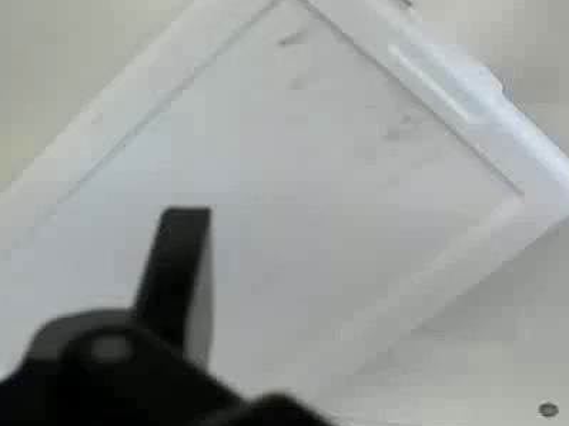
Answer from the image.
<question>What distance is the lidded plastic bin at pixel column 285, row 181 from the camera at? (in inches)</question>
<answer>19.7 inches.</answer>
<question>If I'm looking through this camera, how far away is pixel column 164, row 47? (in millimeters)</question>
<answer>458 millimeters.</answer>
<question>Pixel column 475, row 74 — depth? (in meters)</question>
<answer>0.478 meters.</answer>
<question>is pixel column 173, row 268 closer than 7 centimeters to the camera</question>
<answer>No.</answer>
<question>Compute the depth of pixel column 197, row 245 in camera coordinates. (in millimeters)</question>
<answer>144 millimeters.</answer>
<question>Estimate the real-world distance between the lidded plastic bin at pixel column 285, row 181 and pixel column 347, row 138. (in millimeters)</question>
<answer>37 millimeters.</answer>
